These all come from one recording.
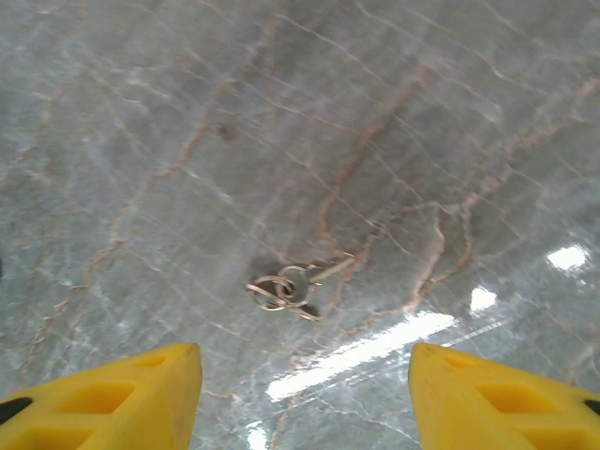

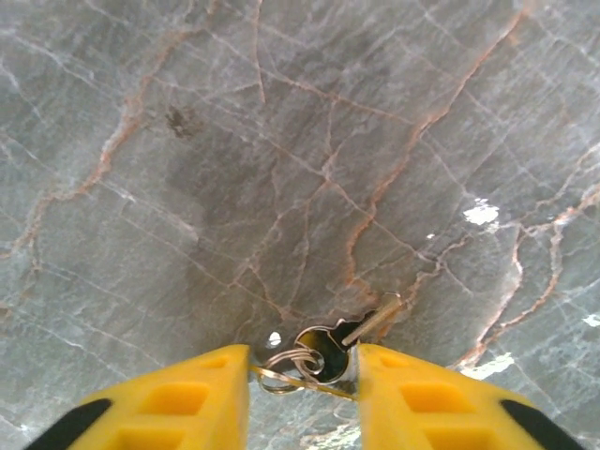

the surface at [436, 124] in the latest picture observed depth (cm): 7.4
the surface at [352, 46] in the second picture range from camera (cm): 7.0
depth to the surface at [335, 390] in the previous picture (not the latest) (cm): 14.0
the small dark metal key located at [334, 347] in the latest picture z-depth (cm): 9.0
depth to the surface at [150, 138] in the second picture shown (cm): 7.6
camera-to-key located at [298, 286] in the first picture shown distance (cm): 13.4
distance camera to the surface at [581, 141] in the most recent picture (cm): 7.4
